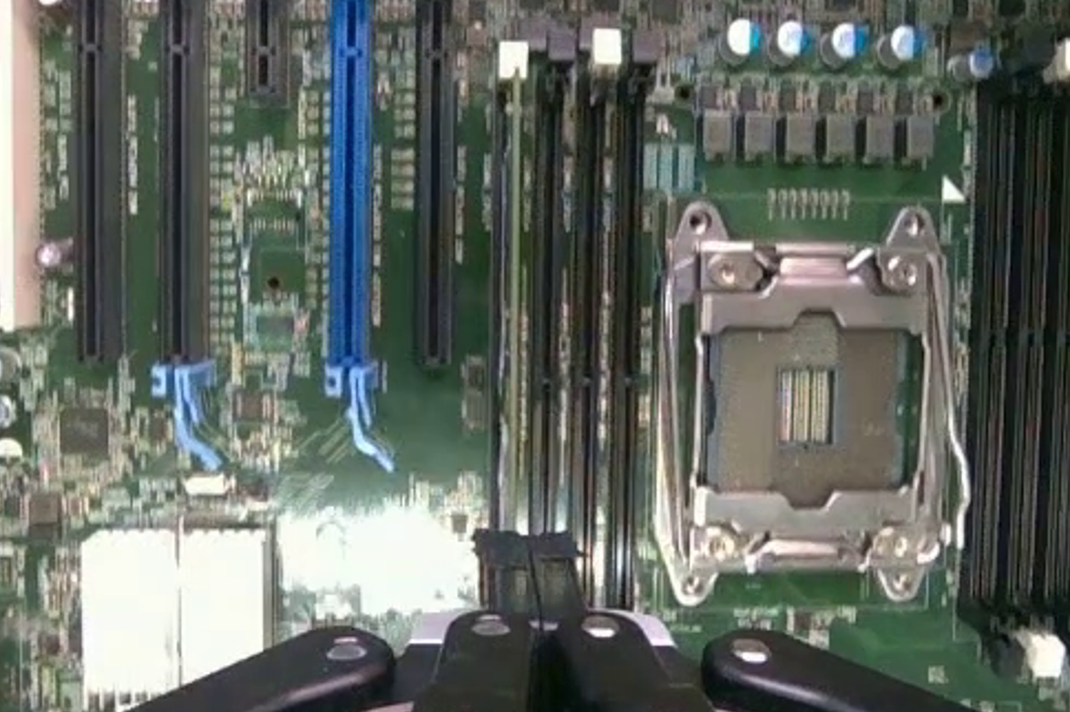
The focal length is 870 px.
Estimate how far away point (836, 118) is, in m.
0.22
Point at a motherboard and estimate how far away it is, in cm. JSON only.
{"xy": [617, 182], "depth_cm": 21.9}
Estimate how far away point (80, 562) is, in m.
0.22
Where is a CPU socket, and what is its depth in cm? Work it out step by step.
Position in the image: (810, 447)
Endpoints: (811, 244), (811, 569)
Size in pixels = 569 - 244 = 325 px
True size ~ 8.4 cm
Distance from the camera = focal length * true size / size in pixels = 870 * 8.4 / 325 = 22.5 cm
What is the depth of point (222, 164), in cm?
21.8
